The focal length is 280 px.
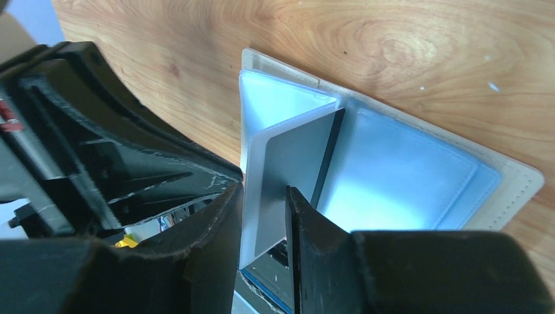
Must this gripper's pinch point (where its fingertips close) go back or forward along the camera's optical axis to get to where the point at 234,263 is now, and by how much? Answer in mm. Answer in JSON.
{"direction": "back", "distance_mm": 28}

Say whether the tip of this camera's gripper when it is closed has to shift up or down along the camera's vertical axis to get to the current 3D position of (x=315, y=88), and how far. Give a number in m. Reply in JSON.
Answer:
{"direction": "up", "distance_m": 0.054}

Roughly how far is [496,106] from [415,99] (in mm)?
29

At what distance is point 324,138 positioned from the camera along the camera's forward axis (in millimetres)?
151

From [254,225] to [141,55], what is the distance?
241 millimetres

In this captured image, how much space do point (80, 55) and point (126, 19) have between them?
0.174 m

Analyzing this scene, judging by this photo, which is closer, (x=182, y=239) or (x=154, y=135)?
(x=182, y=239)

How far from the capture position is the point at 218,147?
0.258m

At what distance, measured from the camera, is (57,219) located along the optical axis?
0.490ft

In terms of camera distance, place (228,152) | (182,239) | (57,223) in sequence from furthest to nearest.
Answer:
(228,152), (57,223), (182,239)

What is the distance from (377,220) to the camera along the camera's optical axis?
0.153 meters

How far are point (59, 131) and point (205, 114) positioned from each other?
0.129 m

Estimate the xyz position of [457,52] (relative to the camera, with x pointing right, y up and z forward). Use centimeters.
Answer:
(7.0, 3.9, 10.7)

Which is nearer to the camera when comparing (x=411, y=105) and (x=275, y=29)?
(x=411, y=105)

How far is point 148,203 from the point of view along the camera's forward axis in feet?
0.597

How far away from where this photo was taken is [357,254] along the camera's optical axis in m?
0.035

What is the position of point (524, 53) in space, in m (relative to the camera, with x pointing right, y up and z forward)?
(0.085, 0.035, 0.094)

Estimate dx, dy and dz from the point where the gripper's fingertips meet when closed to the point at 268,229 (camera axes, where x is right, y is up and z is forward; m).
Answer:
(0.002, -0.024, 0.009)

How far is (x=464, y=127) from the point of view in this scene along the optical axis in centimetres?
11.5

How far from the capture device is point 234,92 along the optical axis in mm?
210

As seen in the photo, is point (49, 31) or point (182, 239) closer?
point (182, 239)

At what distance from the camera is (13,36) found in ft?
0.454

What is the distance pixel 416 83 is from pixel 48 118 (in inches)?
6.49

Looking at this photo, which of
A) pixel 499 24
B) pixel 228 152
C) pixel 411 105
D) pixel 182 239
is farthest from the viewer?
pixel 228 152

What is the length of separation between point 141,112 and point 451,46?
0.521 ft

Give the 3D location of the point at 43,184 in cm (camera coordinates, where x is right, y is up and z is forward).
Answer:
(-11.5, -1.4, 13.8)

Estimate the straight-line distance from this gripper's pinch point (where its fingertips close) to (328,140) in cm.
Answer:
4.4
